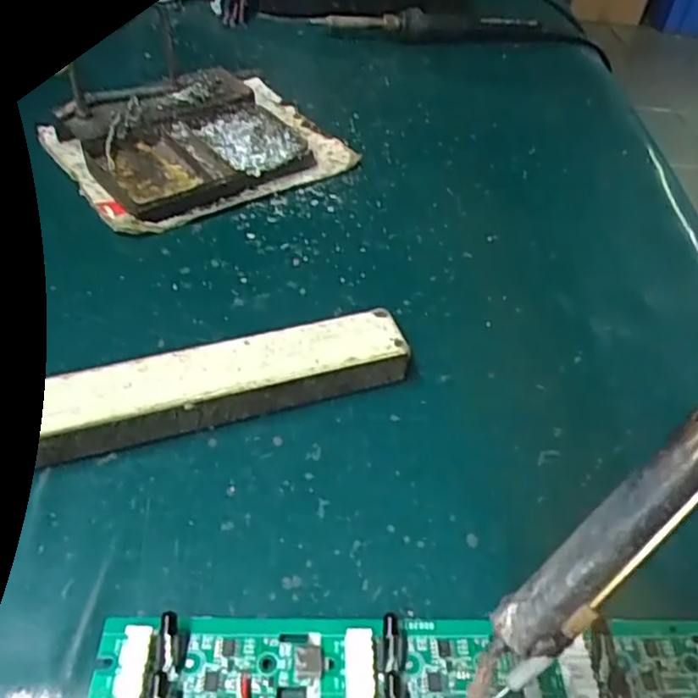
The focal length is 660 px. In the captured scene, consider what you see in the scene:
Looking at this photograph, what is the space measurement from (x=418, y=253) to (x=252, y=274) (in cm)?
8.5

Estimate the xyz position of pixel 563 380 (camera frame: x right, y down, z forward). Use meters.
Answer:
(0.092, 0.014, 0.284)

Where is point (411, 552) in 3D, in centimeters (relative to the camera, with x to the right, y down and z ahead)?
(2.1, 6.9, 22.4)

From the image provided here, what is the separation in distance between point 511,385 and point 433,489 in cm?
6.4

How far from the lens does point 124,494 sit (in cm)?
23.1

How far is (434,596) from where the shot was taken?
0.699 feet

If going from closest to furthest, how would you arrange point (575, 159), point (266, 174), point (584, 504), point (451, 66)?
point (584, 504) < point (266, 174) < point (575, 159) < point (451, 66)

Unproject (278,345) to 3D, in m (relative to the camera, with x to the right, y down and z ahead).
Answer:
(-0.028, -0.002, 0.262)

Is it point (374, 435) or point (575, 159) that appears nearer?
point (374, 435)

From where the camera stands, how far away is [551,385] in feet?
0.920

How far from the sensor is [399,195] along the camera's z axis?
372 mm

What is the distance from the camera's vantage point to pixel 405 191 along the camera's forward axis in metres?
0.376

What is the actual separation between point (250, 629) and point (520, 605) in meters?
0.082

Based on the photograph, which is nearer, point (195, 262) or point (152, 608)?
point (152, 608)

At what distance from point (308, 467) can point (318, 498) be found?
0.014 metres

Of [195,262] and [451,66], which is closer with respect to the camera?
[195,262]

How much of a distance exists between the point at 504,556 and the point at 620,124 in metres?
0.338

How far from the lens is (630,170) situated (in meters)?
0.402

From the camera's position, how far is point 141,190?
342mm

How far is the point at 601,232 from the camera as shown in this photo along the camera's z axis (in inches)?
14.15

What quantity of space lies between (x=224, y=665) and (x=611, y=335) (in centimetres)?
21.6

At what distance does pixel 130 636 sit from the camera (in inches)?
7.35

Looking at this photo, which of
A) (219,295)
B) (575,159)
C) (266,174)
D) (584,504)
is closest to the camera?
(584,504)
